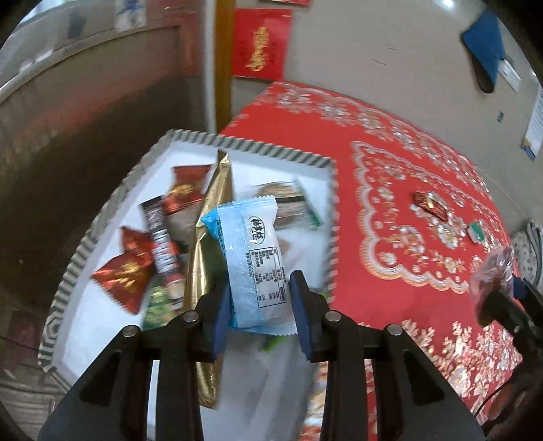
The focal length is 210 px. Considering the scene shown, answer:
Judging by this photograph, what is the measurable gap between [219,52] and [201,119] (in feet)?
0.788

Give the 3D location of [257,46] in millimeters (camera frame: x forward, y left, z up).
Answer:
(481, 11, 548)

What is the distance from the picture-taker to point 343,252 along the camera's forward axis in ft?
0.688

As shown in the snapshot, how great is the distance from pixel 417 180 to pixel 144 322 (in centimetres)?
46.5

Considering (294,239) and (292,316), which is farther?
(294,239)

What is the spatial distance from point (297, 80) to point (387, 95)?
300 mm

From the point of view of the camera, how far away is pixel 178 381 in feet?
0.141

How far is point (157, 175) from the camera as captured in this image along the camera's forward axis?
244mm

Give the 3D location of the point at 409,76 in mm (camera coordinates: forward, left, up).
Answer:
(408, -464, 458)

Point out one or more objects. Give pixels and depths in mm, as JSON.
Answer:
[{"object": "gold pouch", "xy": [210, 237], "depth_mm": 127}, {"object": "blue-and-white snack packet", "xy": [253, 251], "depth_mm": 114}]

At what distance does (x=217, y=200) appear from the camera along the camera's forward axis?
0.500ft

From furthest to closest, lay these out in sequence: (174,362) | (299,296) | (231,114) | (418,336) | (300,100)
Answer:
(231,114) > (300,100) > (418,336) > (299,296) > (174,362)

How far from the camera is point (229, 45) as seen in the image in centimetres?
48.0

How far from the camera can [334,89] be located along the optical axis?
54.1 cm

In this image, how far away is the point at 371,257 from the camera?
0.208 meters

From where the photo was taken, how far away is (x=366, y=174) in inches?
11.61

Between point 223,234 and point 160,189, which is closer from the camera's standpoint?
point 223,234

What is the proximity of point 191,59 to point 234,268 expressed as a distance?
1.961 feet
